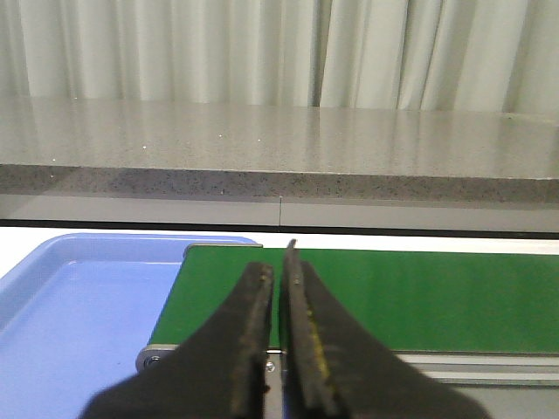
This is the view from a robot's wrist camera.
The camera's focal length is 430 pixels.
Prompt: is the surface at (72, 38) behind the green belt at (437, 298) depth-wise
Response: yes

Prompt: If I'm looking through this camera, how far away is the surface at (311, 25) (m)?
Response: roughly 0.999 meters

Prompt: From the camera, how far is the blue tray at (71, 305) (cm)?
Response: roughly 44.8 centimeters

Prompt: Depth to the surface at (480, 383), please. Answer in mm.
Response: roughly 310 millimeters

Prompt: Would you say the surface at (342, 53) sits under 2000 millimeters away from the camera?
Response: yes

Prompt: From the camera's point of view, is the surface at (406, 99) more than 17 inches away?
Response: yes

